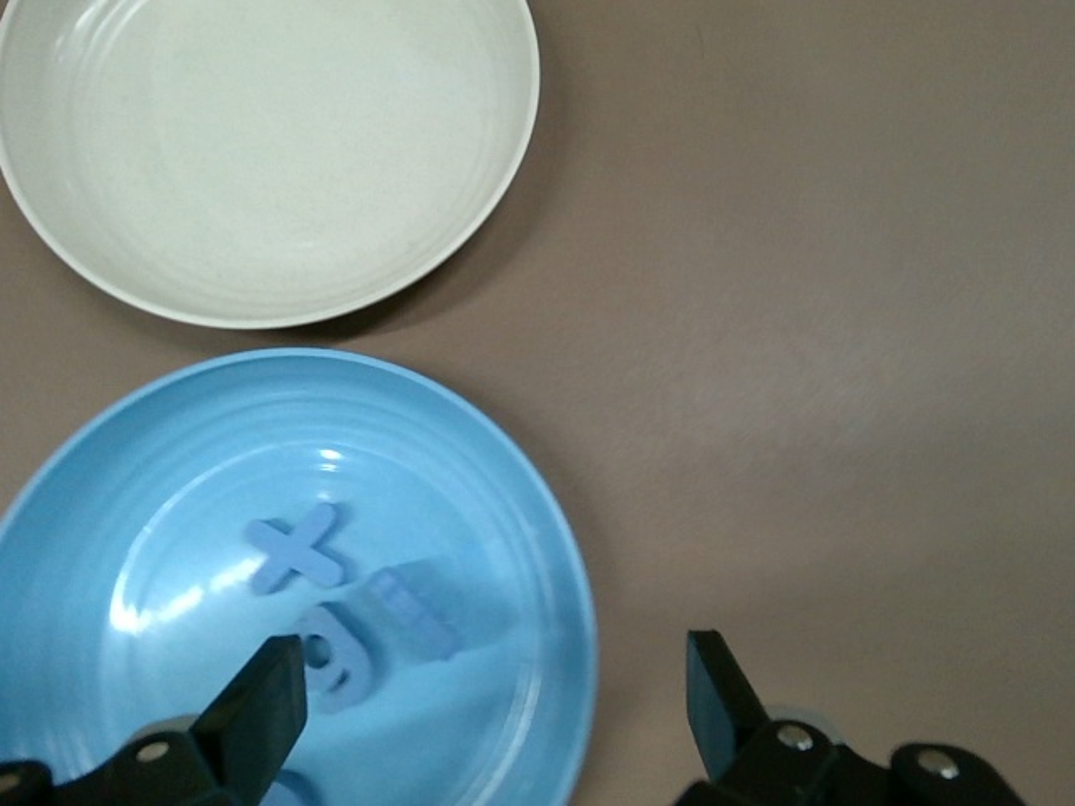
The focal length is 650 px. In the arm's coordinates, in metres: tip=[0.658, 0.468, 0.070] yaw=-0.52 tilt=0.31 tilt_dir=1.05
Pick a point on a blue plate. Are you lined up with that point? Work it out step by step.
Blue plate: pixel (314, 494)
Going straight down, the gripper lands at: (509, 611)
Offset right in the picture ≈ -0.069 m
Offset up in the picture ≈ 0.041 m
Picture right, in the arm's axes = (cos(yaw), sin(yaw)) = (cos(-0.52), sin(-0.52)) = (0.868, -0.497)
Picture up, in the arm's axes = (-sin(yaw), cos(yaw)) = (0.497, 0.868)
Move = offset right · picture right + offset up · picture up = -0.069 · (0.868, -0.497) + 0.041 · (0.497, 0.868) = (-0.040, 0.070) m
New position = tip + move = (0.658, 0.468) + (-0.040, 0.070) = (0.618, 0.538) m
Length of the move = √((-0.040)² + 0.070²) = 0.081 m
Lined up (within 0.02 m)? 0.081 ≥ 0.02, so no
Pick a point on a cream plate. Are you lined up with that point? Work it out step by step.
Cream plate: pixel (241, 163)
Going straight down, the gripper lands at: (509, 611)
Offset right in the picture ≈ -0.104 m
Offset up in the picture ≈ 0.172 m
Picture right, in the arm's axes = (cos(yaw), sin(yaw)) = (cos(-0.52), sin(-0.52)) = (0.868, -0.497)
Picture up, in the arm's axes = (-sin(yaw), cos(yaw)) = (0.497, 0.868)
Move = offset right · picture right + offset up · picture up = -0.104 · (0.868, -0.497) + 0.172 · (0.497, 0.868) = (-0.005, 0.201) m
New position = tip + move = (0.658, 0.468) + (-0.005, 0.201) = (0.653, 0.669) m
Length of the move = √((-0.005)² + 0.201²) = 0.201 m
Lined up (within 0.02 m)? 0.201 ≥ 0.02, so no
